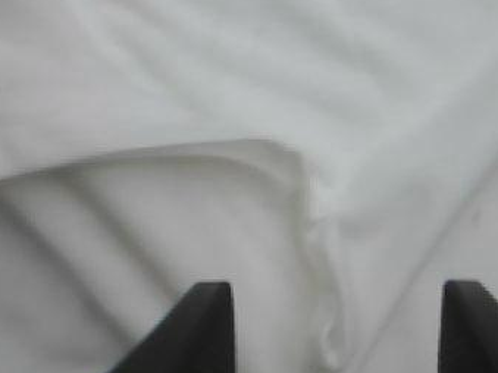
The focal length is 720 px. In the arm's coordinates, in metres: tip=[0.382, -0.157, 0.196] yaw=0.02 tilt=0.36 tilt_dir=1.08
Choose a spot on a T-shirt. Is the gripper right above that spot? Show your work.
T-shirt: at (328, 222)
Going straight down, the gripper lands at: (276, 224)
Error right in the image ≈ 0.017 m
Error up in the image ≈ 0.000 m
Image right, in the arm's axes = (cos(yaw), sin(yaw)) = (cos(0.02), sin(0.02)) = (1.000, 0.020)
Image up, in the arm's axes = (-sin(yaw), cos(yaw)) = (-0.020, 1.000)
Move = error right × image right + error up × image up = 0.017 × (1.000, 0.020) + 0.000 × (-0.020, 1.000) = (0.017, 0.000) m
Goal = tip + move = (0.382, -0.157) + (0.017, 0.000) = (0.399, -0.157) m
Distance to move = √(0.017² + 0.000²) = 0.017 m
Lined up (within 0.02 m)? 0.017 < 0.02, so yes
